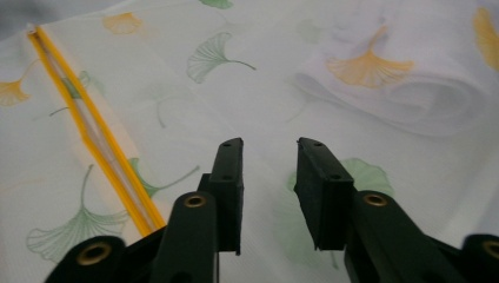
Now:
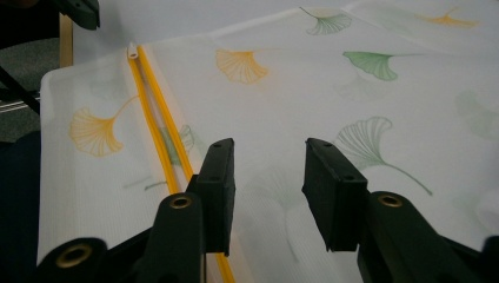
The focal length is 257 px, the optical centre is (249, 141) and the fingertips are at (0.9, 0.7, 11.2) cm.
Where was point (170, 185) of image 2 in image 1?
[72, 110]
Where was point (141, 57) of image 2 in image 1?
[41, 34]
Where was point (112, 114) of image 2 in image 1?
[18, 77]
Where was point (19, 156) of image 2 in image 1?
out of view
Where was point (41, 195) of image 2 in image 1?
out of view
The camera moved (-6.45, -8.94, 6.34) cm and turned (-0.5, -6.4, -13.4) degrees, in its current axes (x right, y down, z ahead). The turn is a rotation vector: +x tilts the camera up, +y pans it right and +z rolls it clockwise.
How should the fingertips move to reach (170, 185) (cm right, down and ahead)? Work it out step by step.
In image 1: (72, 110)
Lens distortion: small
Corrected for the turn = (72, 110) rotated by (0.5, 6.4, 13.4) degrees = (122, 75)
Parallax in y = 75 − 185 = -110 px
Pixels from centre = 75 − 141 = -66 px
Depth = (focal length × move down − pixels from centre × move ahead) / parallax = (257 × (-8.94) − (-66) × 6.34) / (-110) = (-2297.58 − (-418.44)) / (-110) = -1879.14 / (-110) = 17.1 cm
Right of the camera = (x − centre x) × depth / focal length = (170 − 249) × 17.1 / 257 = -5.3 cm
Down from the camera = (y − centre y) × depth / focal length = (185 − 141) × 17.1 / 257 = 2.9 cm
From the fingertips = (right, down, depth) − fingertips = (-5.3, 2.9, 17.1) − (0.9, 0.7, 11.2) = (-6.2, 2.2, 5.9) cm
Between the fingers? no
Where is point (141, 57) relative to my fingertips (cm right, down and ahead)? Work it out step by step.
In image 1: (41, 34)
Lens distortion: small
Corrected for the turn = (41, 34) rotated by (0.5, 6.4, 13.4) degrees = (111, 0)
Parallax in y = 0 − 57 = -57 px
Pixels from centre = 0 − 141 = -141 px
Depth = (focal length × move down − pixels from centre × move ahead) / parallax = (257 × (-8.94) − (-141) × 6.34) / (-57) = (-2297.58 − (-893.94)) / (-57) = -1403.64 / (-57) = 24.6 cm
Right of the camera = (x − centre x) × depth / focal length = (141 − 249) × 24.6 / 257 = -10.3 cm
Down from the camera = (y − centre y) × depth / focal length = (57 − 141) × 24.6 / 257 = -8.0 cm
From the fingertips = (right, down, depth) − fingertips = (-10.3, -8.0, 24.6) − (0.9, 0.7, 11.2) = (-11.2, -8.7, 13.4) cm
Between the fingers? no
